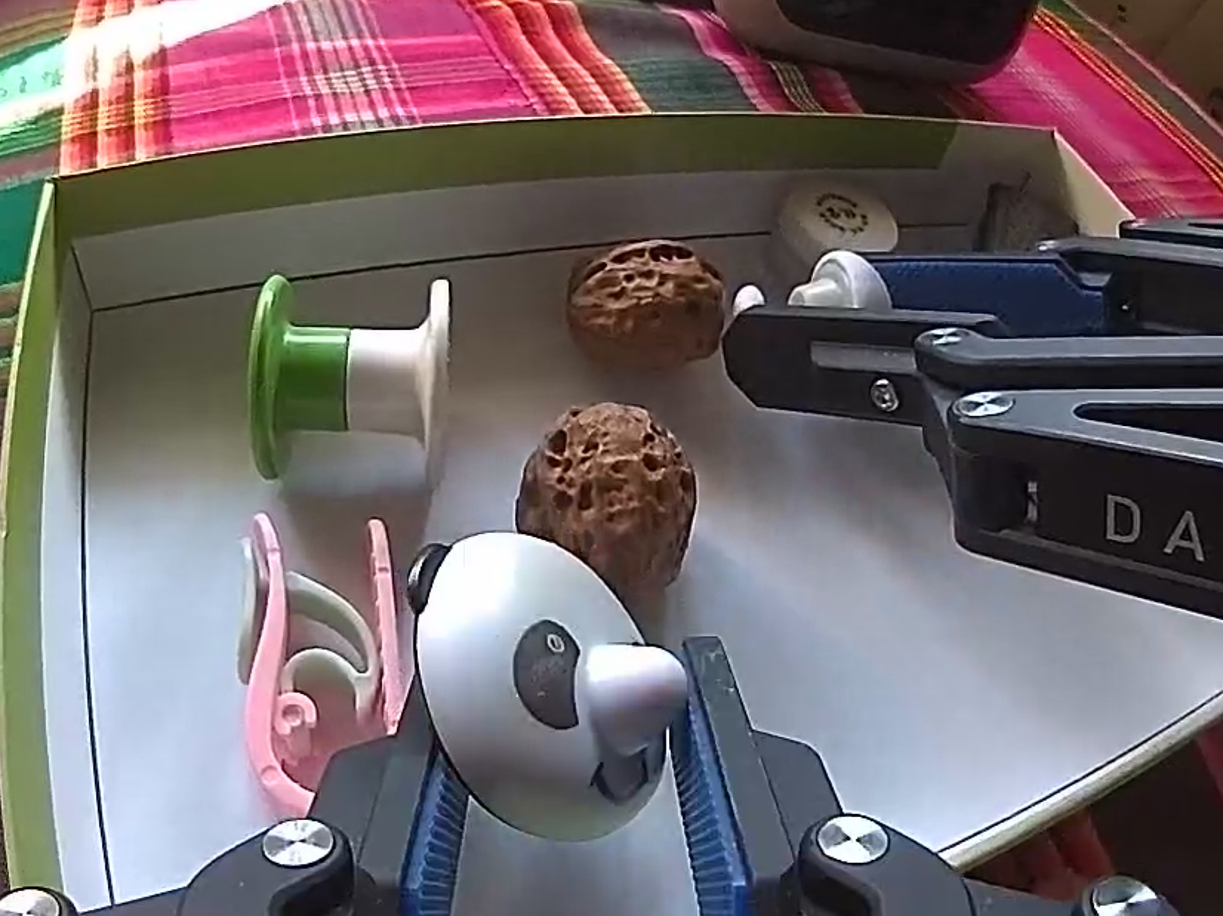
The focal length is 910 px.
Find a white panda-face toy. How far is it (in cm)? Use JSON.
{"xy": [547, 696], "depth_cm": 9.9}
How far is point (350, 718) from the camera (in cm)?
11.6
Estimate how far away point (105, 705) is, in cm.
12.2
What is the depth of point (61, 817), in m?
0.096
